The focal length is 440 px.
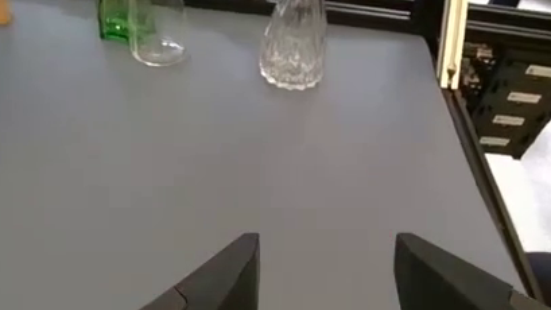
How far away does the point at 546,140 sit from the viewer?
5.879 ft

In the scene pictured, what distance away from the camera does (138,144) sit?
14.48 inches

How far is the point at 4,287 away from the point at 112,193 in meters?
0.093

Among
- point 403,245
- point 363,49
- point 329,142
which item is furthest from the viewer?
point 363,49

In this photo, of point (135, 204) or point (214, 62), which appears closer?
point (135, 204)

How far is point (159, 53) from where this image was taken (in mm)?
445

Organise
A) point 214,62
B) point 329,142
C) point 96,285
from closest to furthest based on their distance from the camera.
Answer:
point 96,285 < point 329,142 < point 214,62

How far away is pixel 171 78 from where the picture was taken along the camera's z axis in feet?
1.431

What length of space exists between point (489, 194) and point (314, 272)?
18.1 cm

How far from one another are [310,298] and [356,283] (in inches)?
1.40

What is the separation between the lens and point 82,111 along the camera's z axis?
1.277 ft

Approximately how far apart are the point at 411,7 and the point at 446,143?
250mm

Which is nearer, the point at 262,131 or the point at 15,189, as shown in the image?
the point at 15,189

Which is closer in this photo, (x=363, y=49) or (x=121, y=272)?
(x=121, y=272)

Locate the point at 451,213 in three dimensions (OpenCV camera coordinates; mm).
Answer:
(146, 48, 354)

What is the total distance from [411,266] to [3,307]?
26.7cm

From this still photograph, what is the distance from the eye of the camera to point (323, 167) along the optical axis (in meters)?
0.375

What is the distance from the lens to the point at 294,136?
0.397m

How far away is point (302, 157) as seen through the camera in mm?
380

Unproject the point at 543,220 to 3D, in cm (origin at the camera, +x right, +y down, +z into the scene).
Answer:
(93.3, 22.7, 147.7)

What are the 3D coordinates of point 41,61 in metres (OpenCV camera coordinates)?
(-0.228, -0.091, 0.431)

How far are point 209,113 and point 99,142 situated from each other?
0.323 ft

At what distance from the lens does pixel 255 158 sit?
373 millimetres
